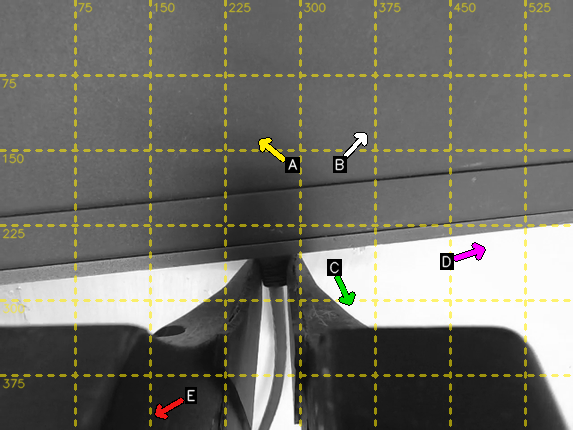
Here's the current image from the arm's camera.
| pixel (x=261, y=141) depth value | 4.9 inches. |
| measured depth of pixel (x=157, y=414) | 1.6 inches. |
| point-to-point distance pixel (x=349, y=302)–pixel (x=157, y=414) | 5.6 inches. |
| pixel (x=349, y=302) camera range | 6.8 inches. |
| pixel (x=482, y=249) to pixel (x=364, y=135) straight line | 3.5 inches. |
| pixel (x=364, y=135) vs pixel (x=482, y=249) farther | Pixel (x=482, y=249). |
